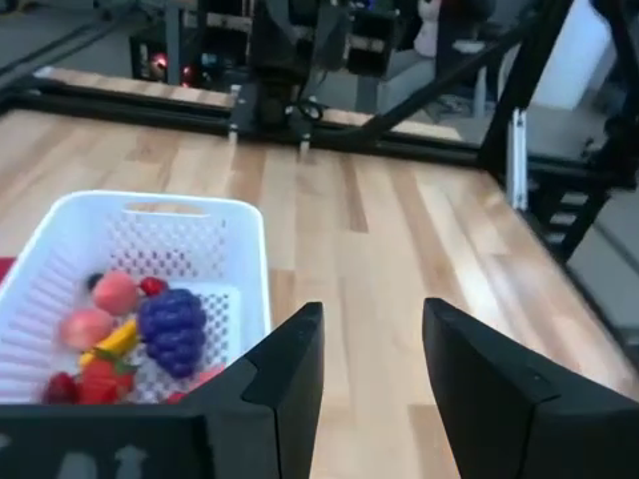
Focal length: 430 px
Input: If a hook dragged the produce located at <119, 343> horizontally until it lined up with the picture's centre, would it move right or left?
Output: right
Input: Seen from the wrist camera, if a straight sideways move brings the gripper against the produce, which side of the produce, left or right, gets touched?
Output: right
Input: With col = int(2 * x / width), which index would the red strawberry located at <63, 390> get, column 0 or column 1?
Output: column 0
